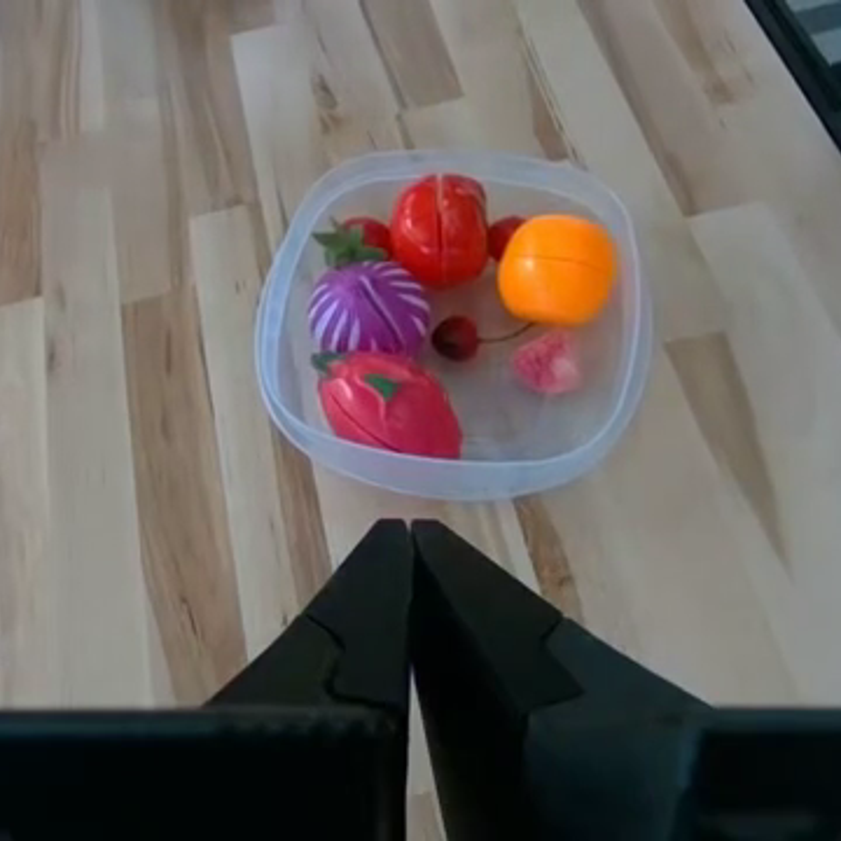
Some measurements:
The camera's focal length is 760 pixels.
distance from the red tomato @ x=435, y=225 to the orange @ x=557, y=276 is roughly 6.2 centimetres
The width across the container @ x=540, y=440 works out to 19.8 centimetres.
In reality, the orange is 5.2 centimetres wide.
